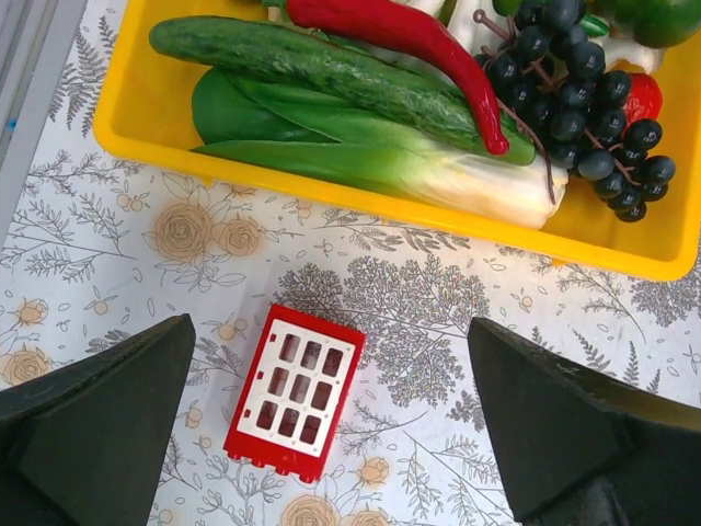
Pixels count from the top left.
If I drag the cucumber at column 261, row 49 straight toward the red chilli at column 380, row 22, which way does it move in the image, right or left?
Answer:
right
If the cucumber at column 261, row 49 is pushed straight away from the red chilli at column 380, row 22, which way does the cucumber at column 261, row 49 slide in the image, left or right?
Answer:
left
